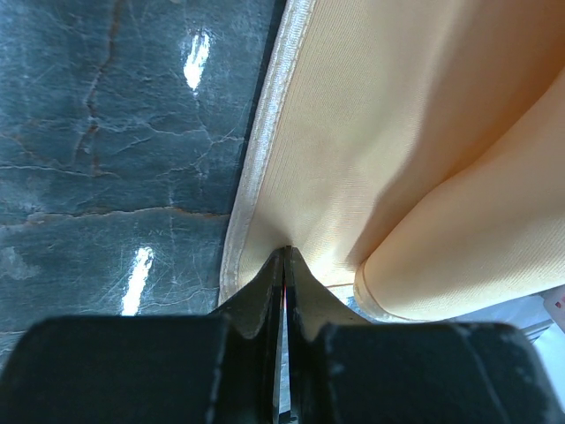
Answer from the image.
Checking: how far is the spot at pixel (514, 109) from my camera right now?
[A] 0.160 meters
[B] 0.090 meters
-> A
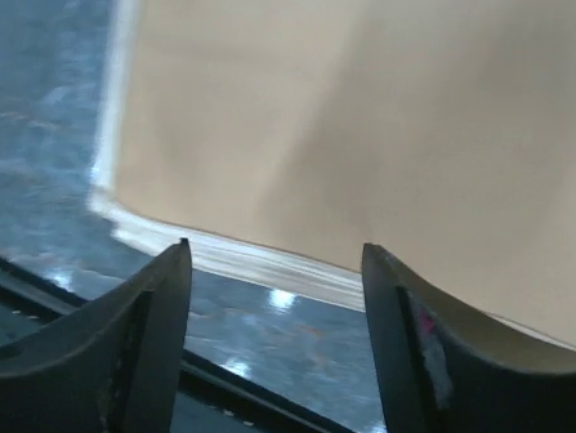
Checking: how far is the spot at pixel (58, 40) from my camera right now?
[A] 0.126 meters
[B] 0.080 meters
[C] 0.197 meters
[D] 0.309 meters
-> C
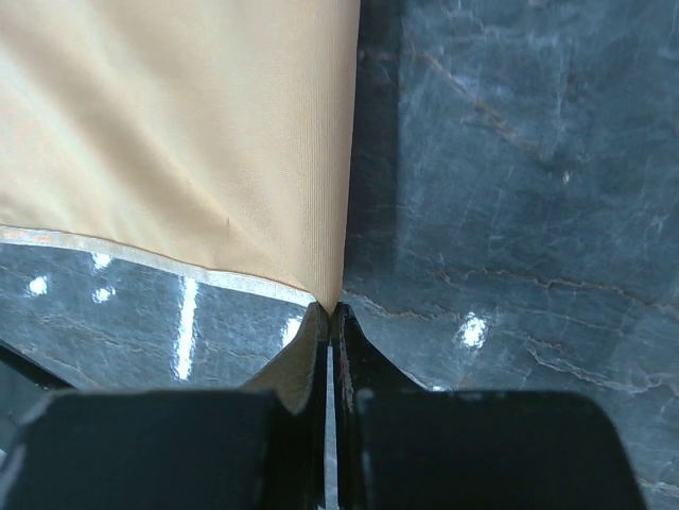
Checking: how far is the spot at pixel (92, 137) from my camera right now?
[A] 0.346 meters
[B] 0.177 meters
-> B
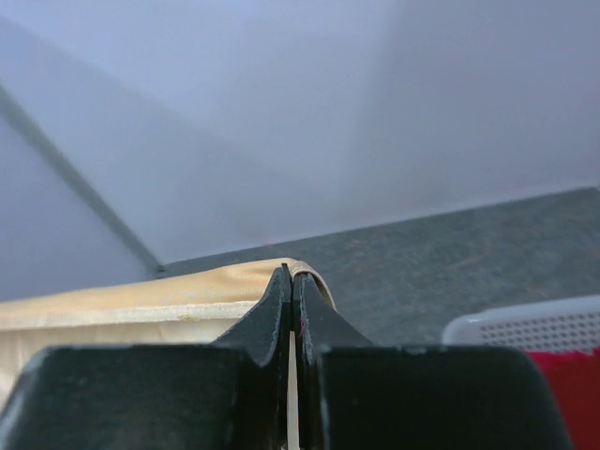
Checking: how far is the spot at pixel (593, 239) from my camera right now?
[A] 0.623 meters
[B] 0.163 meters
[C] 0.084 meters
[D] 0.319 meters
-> A
